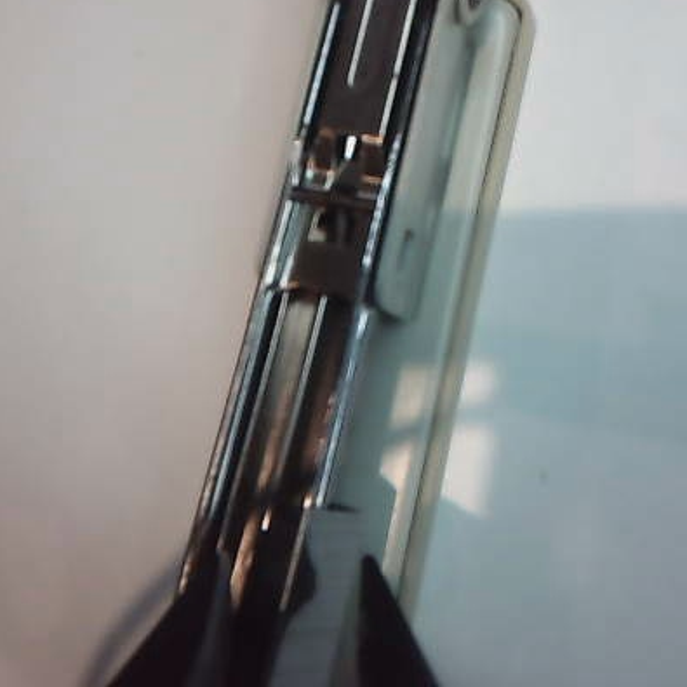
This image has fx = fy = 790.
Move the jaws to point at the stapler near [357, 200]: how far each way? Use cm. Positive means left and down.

-0.7, -3.3

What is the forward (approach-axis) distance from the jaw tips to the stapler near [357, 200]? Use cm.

3.5

